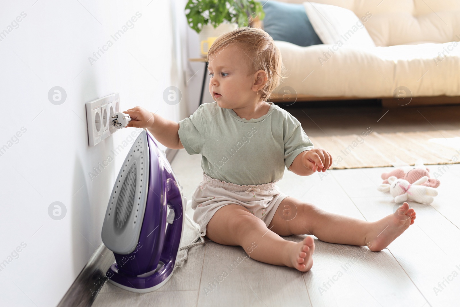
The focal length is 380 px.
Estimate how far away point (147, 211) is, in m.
0.714
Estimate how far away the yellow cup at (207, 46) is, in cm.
220.5
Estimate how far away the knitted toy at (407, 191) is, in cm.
110.8
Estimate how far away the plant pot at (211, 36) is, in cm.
225.4
